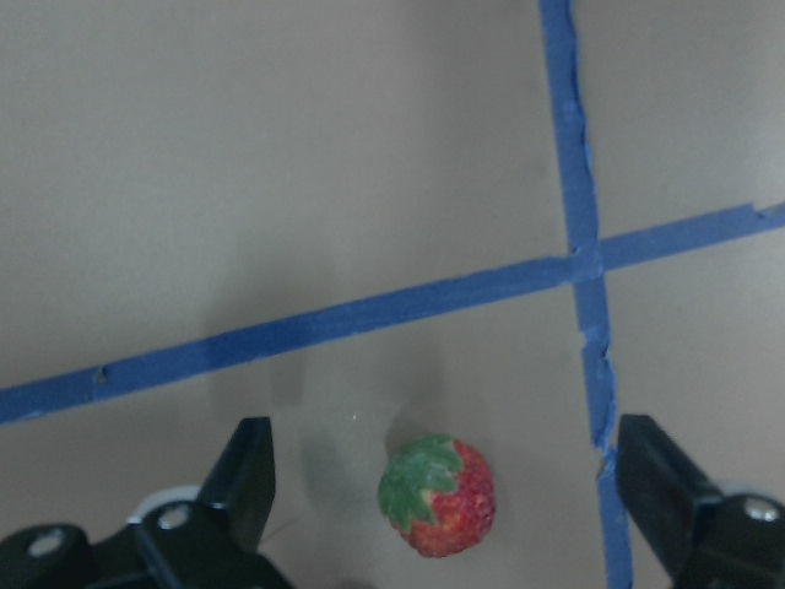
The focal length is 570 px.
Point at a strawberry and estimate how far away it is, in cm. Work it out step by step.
Location: (437, 502)
Edge pixels: (397, 451), (482, 536)
Size in the image = √((482 − 397)² + (536 − 451)²) = 120 px
Real size ≈ 3.1 cm
Distance = focal length × real size / size in the image = 570 × 3.1 / 120 = 14.7 cm
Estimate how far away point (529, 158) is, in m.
0.15
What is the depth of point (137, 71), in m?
0.14
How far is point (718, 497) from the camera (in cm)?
10.8
